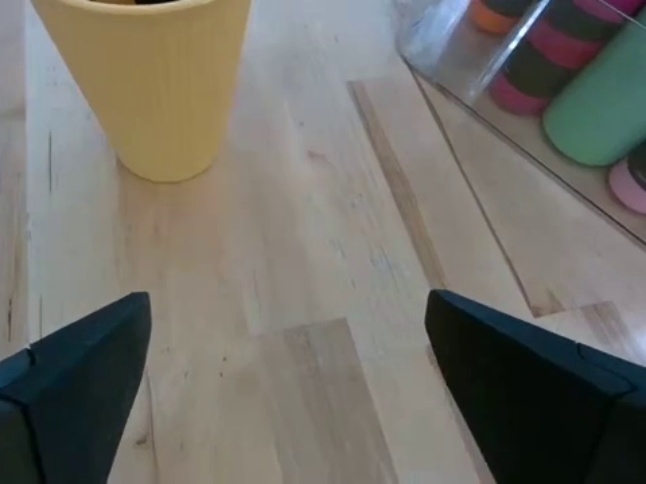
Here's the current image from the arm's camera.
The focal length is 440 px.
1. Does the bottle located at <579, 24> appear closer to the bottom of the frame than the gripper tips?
No.
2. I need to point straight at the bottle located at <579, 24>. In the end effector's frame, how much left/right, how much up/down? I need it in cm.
The in-plane displacement from the gripper axis to the bottle located at <579, 24> amounts to 13.9 cm to the right and 7.9 cm up.
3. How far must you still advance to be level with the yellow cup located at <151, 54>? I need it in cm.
About 5.0 cm along the axis.
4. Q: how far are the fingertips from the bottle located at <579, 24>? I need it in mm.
Around 207 mm to the bottle located at <579, 24>.
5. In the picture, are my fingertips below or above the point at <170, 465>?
The fingertips appear above the point at <170, 465> in the picture.
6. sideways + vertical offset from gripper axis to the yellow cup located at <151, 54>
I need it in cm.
You'd move 4.4 cm to the left and 6.2 cm up.
